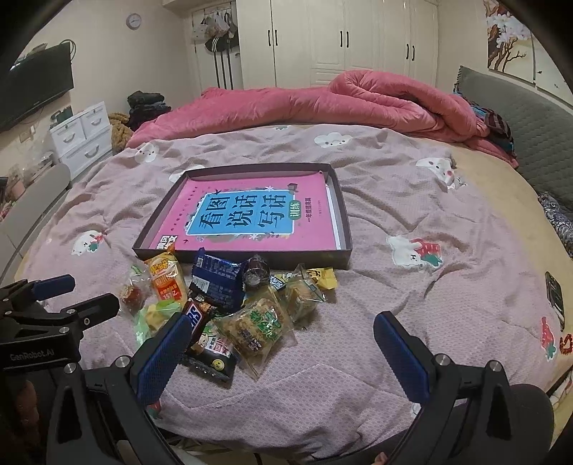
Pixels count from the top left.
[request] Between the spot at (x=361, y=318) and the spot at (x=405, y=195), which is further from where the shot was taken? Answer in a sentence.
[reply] For the spot at (x=405, y=195) versus the spot at (x=361, y=318), the deeper object is the spot at (x=405, y=195).
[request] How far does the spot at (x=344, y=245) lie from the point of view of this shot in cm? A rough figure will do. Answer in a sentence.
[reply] The camera sees the spot at (x=344, y=245) at a depth of 28 cm.
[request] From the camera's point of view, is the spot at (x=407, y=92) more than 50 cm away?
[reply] Yes
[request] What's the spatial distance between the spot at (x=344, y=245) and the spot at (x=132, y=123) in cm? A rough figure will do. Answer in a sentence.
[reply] The 3D distance between the spot at (x=344, y=245) and the spot at (x=132, y=123) comes to 210 cm.
